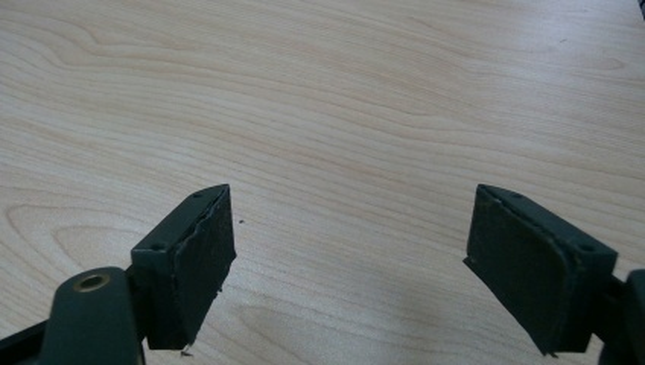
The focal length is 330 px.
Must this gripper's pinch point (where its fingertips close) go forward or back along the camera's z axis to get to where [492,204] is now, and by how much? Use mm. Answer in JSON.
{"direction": "back", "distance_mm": 26}

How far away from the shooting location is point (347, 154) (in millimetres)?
162

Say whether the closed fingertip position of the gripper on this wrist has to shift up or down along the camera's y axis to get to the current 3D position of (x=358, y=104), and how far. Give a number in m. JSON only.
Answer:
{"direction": "up", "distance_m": 0.052}

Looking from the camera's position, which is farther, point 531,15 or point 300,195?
point 531,15

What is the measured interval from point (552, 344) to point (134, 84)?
0.22 meters

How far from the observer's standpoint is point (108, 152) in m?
0.16

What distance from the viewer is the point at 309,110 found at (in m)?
0.18

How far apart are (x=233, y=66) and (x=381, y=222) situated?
0.13m

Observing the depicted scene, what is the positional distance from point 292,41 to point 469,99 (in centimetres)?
11.6

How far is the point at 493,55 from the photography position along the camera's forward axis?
0.21m

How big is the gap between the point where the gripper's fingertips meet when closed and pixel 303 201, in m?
0.04

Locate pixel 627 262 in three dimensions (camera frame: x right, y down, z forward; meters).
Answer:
(0.123, 0.032, 0.131)

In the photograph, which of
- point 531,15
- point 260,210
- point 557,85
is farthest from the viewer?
point 531,15

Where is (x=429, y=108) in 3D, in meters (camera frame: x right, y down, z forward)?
(0.060, -0.041, 0.181)

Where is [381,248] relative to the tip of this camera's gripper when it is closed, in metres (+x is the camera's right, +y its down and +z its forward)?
(0.015, 0.018, 0.022)

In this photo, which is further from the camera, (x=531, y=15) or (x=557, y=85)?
(x=531, y=15)

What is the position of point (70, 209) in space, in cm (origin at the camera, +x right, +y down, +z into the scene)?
(-11.0, 1.1, 14.4)

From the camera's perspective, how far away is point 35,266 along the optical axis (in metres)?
0.13

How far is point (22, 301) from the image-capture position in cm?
12.2

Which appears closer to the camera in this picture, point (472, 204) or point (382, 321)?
point (382, 321)

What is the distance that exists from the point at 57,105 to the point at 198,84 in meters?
0.08

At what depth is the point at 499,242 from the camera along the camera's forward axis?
3.31 inches

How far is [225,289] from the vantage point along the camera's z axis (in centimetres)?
12.5

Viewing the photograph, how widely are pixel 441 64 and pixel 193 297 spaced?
193mm

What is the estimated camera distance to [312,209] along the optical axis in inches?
5.69

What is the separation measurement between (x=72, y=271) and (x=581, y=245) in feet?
0.54

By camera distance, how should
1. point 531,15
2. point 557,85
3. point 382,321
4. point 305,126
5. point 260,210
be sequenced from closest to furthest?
point 382,321, point 260,210, point 305,126, point 557,85, point 531,15
